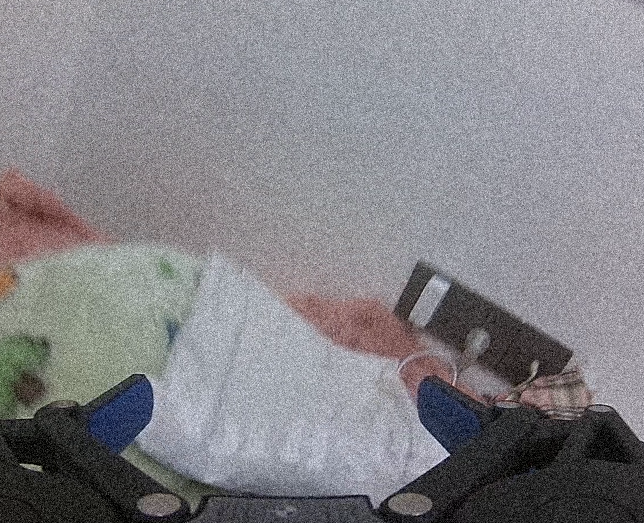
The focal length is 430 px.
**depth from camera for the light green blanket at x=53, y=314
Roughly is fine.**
About 346mm.

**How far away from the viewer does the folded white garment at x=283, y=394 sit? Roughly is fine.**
350mm or so.

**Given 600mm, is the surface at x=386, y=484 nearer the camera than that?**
yes

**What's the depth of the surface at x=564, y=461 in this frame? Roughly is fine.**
The camera is 66mm from the surface at x=564, y=461.

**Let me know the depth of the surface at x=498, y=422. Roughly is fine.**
Maybe 86mm.

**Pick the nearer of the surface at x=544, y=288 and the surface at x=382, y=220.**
The surface at x=544, y=288 is closer to the camera.

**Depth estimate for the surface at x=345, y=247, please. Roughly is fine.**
It's 635mm away.

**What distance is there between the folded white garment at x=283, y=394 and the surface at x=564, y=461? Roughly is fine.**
Somewhere around 305mm.

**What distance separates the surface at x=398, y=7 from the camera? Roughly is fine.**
521mm.

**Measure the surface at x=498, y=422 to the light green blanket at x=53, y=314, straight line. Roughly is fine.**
394mm

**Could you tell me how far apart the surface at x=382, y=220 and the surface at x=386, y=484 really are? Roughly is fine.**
~377mm

